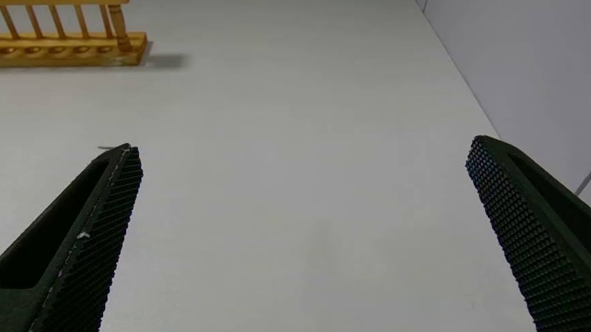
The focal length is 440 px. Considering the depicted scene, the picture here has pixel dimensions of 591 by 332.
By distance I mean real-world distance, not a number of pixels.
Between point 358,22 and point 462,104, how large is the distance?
0.25 meters

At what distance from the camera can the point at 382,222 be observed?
0.37 meters

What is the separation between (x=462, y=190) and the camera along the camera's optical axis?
1.363ft

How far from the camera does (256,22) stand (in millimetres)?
676

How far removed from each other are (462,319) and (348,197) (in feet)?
0.44

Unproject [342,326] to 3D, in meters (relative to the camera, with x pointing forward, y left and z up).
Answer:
(0.284, -0.030, -0.104)

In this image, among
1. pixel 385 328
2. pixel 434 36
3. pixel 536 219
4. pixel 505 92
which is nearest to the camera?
pixel 536 219

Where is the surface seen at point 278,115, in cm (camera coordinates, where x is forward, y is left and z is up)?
(48.4, 1.9, 5.5)

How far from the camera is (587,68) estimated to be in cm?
37.3

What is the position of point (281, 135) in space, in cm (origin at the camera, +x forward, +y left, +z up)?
(45.5, 1.5, 3.1)

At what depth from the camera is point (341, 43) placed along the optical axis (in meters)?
0.64

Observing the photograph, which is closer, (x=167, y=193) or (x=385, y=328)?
(x=385, y=328)

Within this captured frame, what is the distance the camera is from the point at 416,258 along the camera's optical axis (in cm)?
34.5

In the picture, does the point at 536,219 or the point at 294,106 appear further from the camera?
the point at 294,106

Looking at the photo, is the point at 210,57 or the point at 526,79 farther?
the point at 210,57

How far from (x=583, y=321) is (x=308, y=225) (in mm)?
281

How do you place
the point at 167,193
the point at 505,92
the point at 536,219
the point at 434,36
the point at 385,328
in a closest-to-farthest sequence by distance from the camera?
1. the point at 536,219
2. the point at 385,328
3. the point at 167,193
4. the point at 505,92
5. the point at 434,36

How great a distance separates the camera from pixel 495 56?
1.671ft

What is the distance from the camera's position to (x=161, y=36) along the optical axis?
62.1cm

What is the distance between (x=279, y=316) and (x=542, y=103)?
32.2cm

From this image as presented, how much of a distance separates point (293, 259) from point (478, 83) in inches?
13.89

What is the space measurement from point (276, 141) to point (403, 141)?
133 mm

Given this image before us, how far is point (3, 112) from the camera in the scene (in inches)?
17.09
